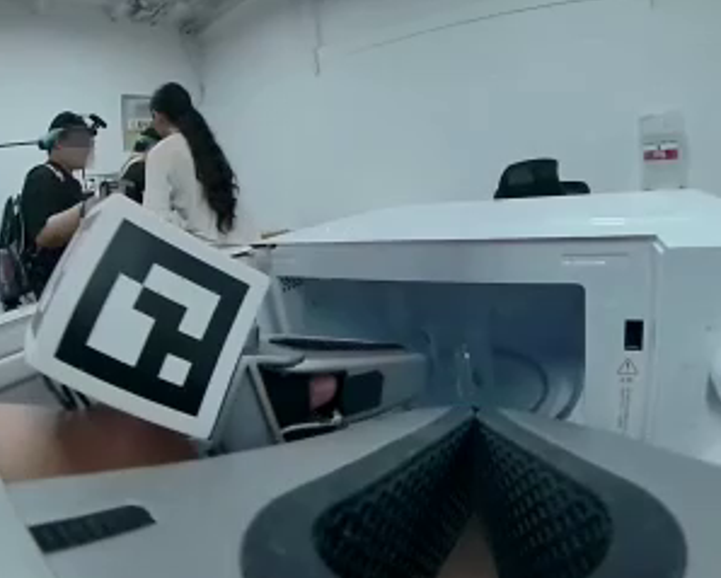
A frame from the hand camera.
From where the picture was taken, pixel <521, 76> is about 6 ft away.
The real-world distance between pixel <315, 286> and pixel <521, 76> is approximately 7 ft.
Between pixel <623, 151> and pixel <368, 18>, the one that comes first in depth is pixel <623, 151>.
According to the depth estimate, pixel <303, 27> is 9 ft from the camera.
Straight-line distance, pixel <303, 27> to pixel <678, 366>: 12 ft.
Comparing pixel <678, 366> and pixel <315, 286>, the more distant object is pixel <315, 286>.
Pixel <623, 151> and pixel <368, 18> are 7 ft apart.
